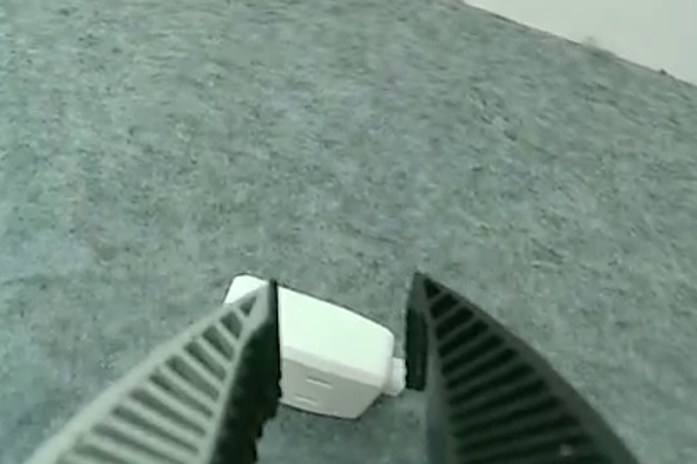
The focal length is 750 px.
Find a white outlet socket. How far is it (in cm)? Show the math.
Location: (319, 357)
Edge pixels: (340, 307), (340, 417)
Apparent size = 417 - 307 = 110 px
True size ≈ 3.3 cm
Depth = focal length * true size / apparent size = 750 * 3.3 / 110 = 22.5 cm
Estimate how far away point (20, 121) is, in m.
0.273
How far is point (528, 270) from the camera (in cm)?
29.1
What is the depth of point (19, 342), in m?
0.214
